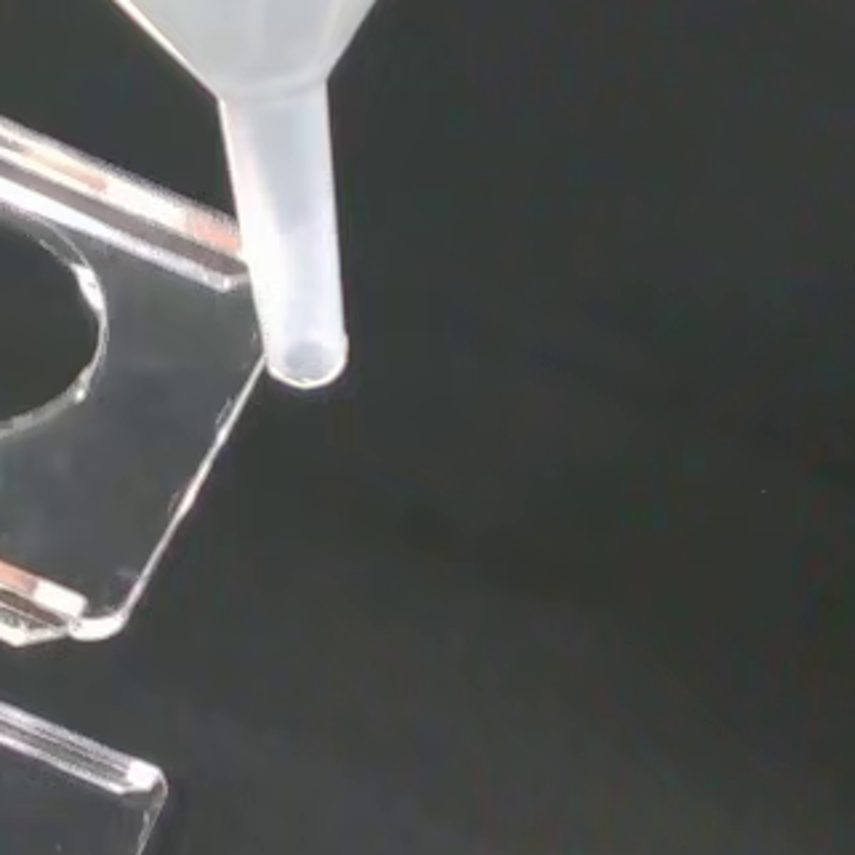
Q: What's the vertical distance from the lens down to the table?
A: 35.2 centimetres.
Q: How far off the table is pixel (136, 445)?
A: 18.6 centimetres.
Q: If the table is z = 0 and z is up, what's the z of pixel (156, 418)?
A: 18.6 centimetres.
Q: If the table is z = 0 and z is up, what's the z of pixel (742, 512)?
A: 0.0 centimetres.
